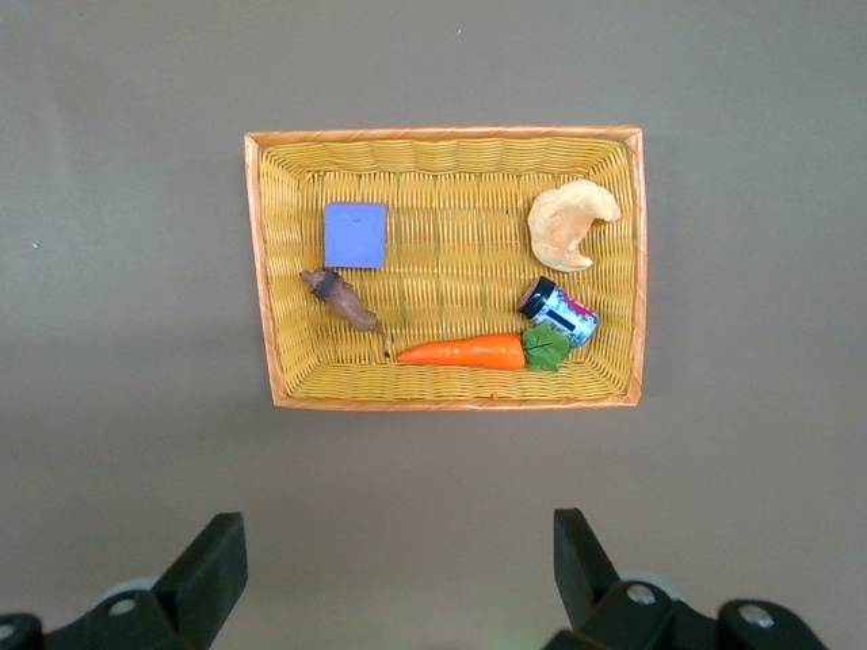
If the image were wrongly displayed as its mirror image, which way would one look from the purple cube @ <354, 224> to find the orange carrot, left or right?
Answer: Left.
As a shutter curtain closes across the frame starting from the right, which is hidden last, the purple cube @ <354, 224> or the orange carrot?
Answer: The purple cube.
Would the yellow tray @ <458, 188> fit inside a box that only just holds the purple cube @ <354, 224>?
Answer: No.
